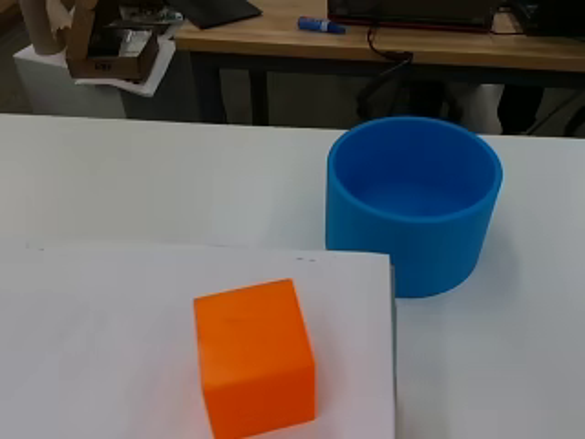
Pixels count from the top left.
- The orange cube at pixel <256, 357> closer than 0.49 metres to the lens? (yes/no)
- yes
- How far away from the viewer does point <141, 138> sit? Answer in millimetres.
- approx. 755 millimetres
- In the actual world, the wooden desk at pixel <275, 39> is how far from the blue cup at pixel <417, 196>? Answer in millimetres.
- approx. 711 millimetres
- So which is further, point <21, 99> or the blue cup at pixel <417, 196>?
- point <21, 99>
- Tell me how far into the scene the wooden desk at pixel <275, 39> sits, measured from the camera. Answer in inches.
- approx. 48.0 inches
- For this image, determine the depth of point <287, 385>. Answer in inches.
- approx. 9.8 inches
